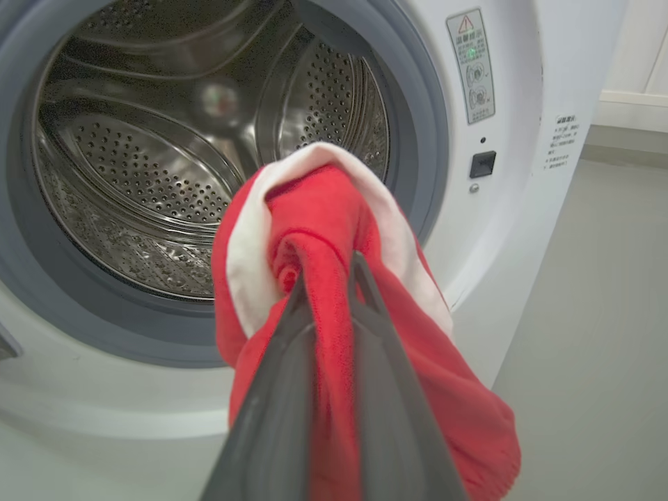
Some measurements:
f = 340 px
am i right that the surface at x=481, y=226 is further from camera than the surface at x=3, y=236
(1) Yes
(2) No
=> (1)
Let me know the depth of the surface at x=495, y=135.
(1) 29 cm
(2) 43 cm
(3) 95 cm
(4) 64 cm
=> (1)
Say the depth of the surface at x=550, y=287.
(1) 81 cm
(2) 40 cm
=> (1)
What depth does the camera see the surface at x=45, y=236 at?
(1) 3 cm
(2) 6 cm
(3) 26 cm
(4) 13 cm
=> (3)
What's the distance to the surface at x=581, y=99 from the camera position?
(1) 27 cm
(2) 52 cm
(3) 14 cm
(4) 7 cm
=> (1)
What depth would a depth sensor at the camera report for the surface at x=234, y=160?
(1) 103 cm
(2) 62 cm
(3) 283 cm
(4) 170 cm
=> (2)
